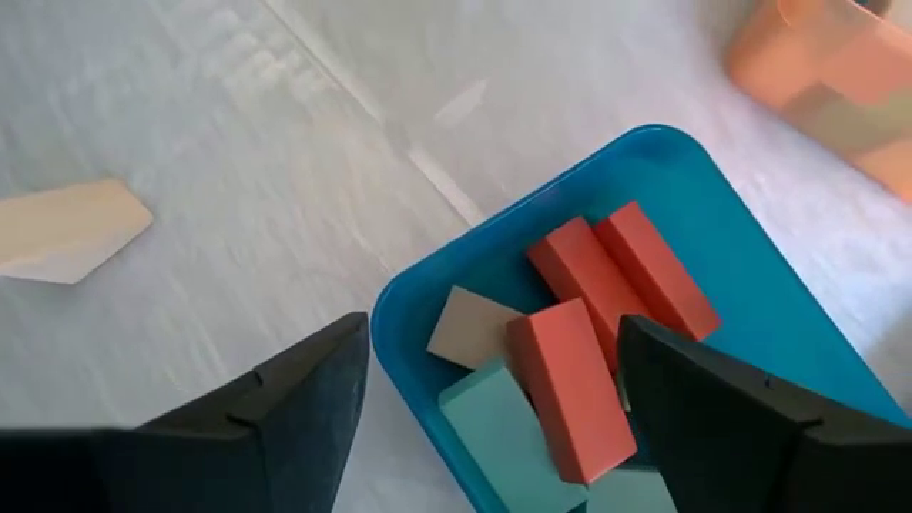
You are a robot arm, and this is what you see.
left or right: which way does the tan block at (67, 225) go to reach the red bar block at (552, 346)?
a. right b. left
a. right
Tell me: does a rightward step of the gripper take it away from the blue tray at (653, 170)?
a. No b. Yes
a. No
The direction from the red bar block at (552, 346) to the tan block at (67, 225) in the image: down or up?
a. up b. down
a. up
Ignoring left and right, is the red bar block at (552, 346) up or down from the blue tray at (653, 170) in the picture?
a. up b. down
b. down
